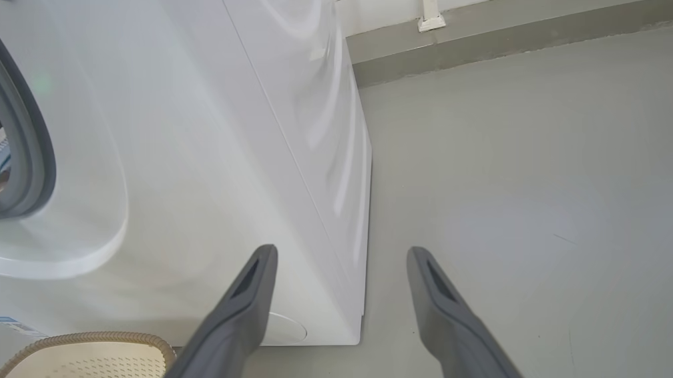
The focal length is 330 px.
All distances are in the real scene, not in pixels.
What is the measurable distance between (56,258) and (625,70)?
3.200 feet

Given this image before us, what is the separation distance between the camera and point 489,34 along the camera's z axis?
78.5 cm

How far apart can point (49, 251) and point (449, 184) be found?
553 millimetres

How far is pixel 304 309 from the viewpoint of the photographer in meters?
0.329

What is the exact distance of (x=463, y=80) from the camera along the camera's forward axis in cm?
78.8

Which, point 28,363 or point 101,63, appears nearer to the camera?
point 101,63

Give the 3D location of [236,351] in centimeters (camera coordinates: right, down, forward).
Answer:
(-2.2, 3.5, 6.9)

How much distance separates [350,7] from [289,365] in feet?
3.001

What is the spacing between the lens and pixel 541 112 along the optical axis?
625 mm

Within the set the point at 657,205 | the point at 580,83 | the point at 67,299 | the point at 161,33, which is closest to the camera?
the point at 161,33

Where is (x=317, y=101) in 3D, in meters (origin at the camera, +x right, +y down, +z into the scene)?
(-0.019, -0.091, 0.343)

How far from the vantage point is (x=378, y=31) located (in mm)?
976

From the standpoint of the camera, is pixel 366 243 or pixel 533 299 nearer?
pixel 533 299

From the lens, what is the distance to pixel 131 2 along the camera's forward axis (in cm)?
13.9

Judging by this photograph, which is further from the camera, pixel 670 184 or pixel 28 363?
pixel 670 184

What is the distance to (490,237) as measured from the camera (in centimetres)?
46.5

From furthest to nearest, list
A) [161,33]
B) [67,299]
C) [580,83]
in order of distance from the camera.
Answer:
[580,83]
[67,299]
[161,33]

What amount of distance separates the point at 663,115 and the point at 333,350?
0.649 m

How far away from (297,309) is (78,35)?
27.9 cm

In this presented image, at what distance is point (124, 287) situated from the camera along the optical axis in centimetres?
32.9

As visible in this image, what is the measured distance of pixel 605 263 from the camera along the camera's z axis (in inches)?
15.31

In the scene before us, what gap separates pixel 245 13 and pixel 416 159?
0.478m

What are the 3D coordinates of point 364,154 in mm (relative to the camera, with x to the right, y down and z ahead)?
(50, -61, 585)
